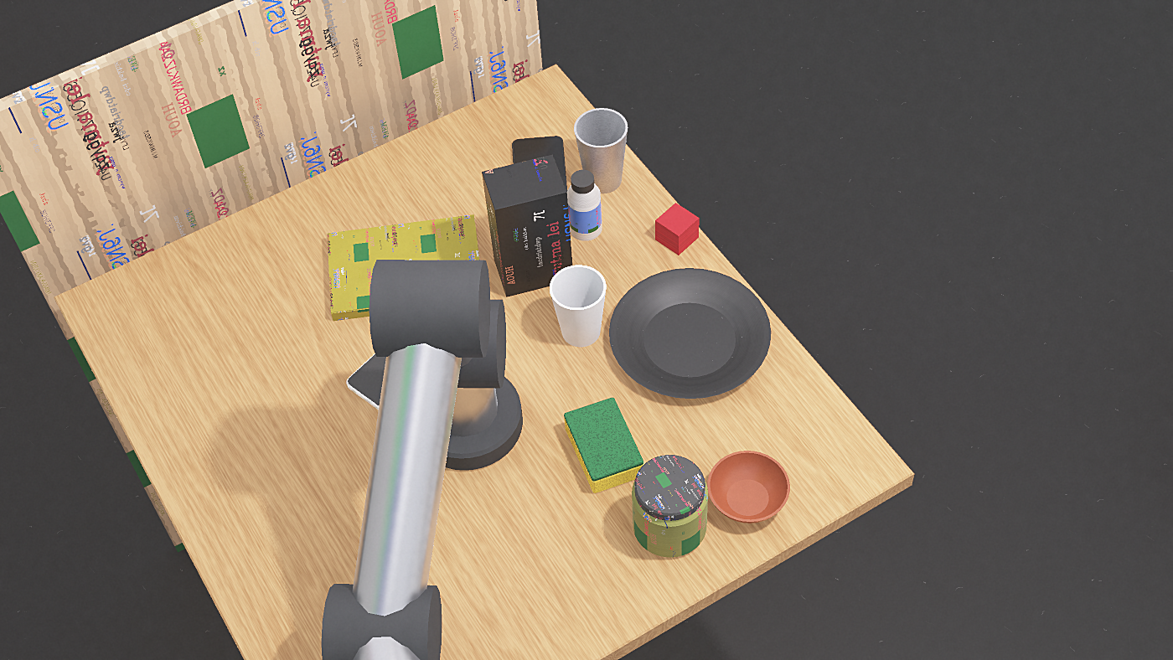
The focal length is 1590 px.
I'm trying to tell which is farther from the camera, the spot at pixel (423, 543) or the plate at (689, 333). the plate at (689, 333)
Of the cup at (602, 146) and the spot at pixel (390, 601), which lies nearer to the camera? the spot at pixel (390, 601)
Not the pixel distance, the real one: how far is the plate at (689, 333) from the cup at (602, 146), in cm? 27 cm
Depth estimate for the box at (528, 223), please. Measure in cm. 195 cm
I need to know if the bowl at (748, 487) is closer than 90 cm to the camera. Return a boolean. false
